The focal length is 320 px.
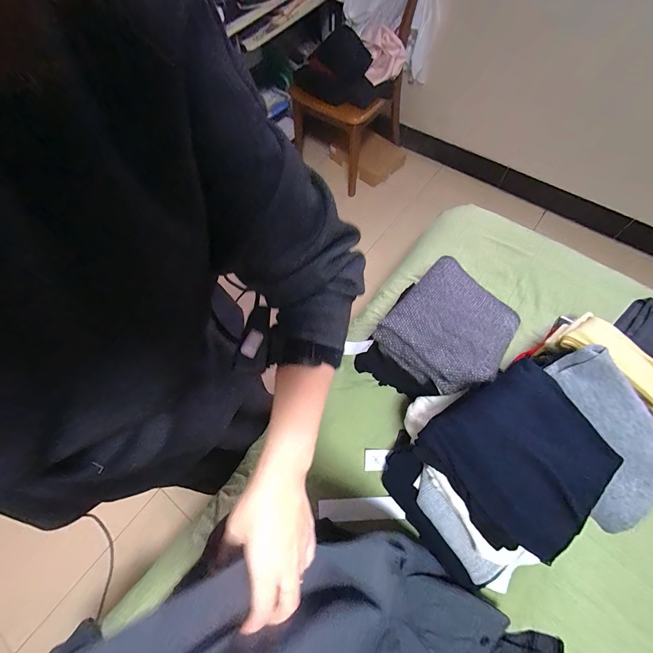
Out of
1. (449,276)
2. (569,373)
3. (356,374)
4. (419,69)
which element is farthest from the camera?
(419,69)

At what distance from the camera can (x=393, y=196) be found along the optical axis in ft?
5.20

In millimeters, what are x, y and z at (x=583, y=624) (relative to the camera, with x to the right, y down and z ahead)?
(495, 574, 610)

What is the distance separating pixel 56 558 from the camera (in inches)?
22.36

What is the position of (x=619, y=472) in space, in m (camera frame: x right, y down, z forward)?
(0.493, 0.245, 0.533)

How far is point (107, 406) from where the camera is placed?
282 millimetres

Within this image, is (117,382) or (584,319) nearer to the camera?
(117,382)

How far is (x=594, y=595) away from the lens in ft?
2.08

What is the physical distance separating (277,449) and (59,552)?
601 mm

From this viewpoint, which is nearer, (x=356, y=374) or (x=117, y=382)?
(x=117, y=382)

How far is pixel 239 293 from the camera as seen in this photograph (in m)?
0.59

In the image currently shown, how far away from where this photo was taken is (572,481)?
47.7 cm

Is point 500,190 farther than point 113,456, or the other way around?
point 500,190

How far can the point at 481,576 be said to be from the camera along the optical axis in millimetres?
562

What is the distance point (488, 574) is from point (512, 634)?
16.8 centimetres

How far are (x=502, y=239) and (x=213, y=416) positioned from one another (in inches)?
36.88

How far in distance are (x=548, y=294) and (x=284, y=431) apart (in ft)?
3.02

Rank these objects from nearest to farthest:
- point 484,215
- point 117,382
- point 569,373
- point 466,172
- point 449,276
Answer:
point 117,382, point 569,373, point 449,276, point 484,215, point 466,172

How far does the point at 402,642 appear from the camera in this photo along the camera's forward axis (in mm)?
541

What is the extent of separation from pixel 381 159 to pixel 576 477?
1.58m

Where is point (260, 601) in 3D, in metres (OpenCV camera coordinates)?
(-0.057, 0.236, 0.272)

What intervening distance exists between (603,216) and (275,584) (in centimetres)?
180.2

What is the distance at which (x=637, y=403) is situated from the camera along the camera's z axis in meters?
0.54
